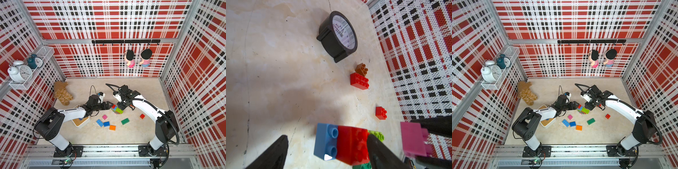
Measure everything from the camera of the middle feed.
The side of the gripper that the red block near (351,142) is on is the right.
